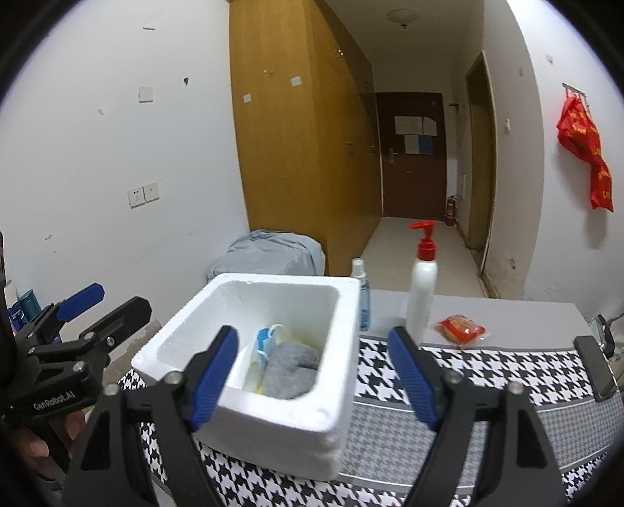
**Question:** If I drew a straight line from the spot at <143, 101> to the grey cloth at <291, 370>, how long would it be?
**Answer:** ~1313 mm

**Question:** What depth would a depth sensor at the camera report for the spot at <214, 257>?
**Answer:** ~1400 mm

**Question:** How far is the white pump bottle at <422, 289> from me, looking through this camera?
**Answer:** ~304 mm

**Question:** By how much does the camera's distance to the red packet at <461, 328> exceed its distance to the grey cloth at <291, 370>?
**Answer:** ~95 mm

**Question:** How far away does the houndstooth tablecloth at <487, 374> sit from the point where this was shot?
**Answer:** ~263 mm

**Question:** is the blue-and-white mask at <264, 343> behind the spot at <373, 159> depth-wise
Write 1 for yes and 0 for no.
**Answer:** 0

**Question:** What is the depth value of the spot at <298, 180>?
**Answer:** ~1387 mm

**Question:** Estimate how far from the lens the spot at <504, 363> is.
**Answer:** ~269 mm

